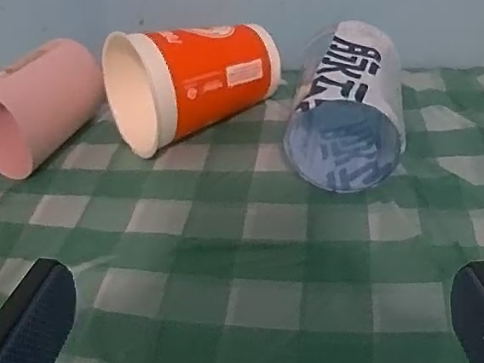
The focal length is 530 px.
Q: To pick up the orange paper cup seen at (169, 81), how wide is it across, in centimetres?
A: That'd be about 6.9 centimetres.
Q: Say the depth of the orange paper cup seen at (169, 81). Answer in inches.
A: The orange paper cup seen at (169, 81) sits about 12.9 inches away.
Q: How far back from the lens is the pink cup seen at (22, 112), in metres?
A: The camera is 0.323 metres from the pink cup seen at (22, 112).
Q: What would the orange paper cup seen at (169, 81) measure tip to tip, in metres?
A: Maybe 0.130 metres.
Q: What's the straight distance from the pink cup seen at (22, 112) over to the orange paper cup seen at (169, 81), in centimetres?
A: Estimated: 10.2 centimetres.
